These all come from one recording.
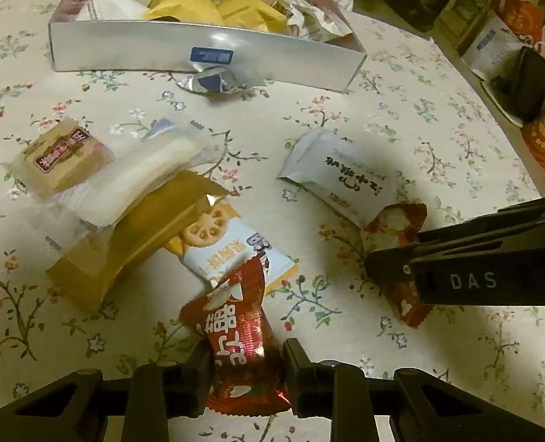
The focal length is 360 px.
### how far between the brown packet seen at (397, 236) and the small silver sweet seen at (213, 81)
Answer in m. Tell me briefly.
Estimated: 0.159 metres.

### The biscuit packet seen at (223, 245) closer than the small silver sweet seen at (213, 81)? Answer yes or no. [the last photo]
yes

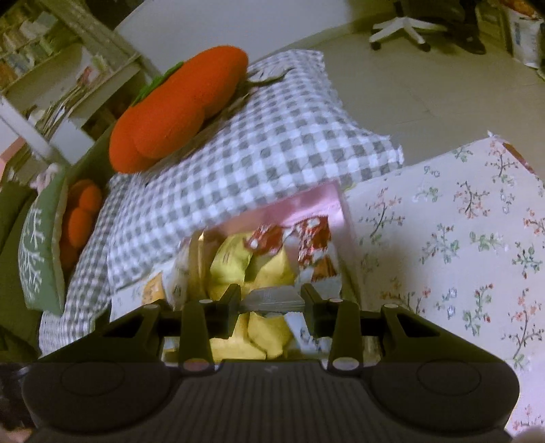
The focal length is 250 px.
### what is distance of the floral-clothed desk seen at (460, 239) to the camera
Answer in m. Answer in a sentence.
The depth is 0.217 metres.

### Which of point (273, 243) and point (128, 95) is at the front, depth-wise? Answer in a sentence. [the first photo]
Point (273, 243) is closer to the camera.

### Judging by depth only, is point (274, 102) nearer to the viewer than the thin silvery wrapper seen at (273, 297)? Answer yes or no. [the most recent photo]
no

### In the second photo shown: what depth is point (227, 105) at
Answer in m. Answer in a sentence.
I'd say 0.477 metres.

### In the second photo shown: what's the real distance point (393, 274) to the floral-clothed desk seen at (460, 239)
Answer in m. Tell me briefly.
About 0.088 metres.

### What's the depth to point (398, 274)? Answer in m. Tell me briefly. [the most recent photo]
Roughly 0.237 metres from the viewpoint.

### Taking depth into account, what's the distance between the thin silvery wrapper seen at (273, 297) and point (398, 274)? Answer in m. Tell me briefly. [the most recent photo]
About 0.171 metres, straight-line.

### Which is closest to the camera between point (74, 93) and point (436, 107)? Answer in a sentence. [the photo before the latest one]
Pretty sure it's point (74, 93).

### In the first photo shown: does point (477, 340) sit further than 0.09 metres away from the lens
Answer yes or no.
yes

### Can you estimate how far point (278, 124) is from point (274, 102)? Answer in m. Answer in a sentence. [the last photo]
I get 0.090 metres.

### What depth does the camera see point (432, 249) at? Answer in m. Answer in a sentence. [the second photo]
The depth is 0.230 metres.

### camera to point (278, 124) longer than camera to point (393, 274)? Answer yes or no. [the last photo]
yes

